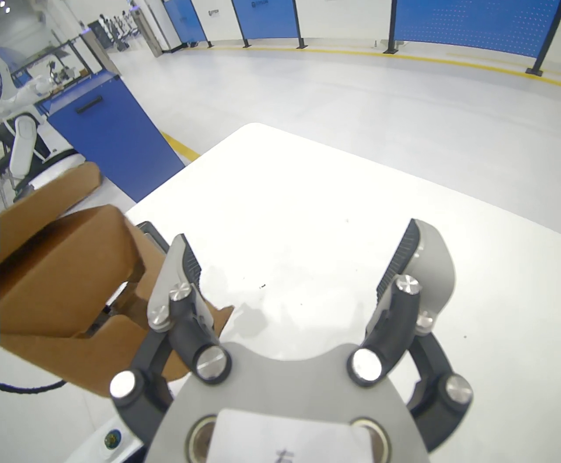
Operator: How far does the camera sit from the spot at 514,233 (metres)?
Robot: The camera is 0.349 m from the spot at 514,233.
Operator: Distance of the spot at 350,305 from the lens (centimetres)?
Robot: It's 33.5 cm away.
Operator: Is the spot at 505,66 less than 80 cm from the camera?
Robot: no
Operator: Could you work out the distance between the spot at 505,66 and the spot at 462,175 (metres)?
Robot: My estimate is 1.662 m.
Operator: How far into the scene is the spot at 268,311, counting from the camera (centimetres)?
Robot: The depth is 35.3 cm.
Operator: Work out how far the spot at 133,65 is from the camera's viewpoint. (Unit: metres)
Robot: The spot at 133,65 sits about 4.443 m away.
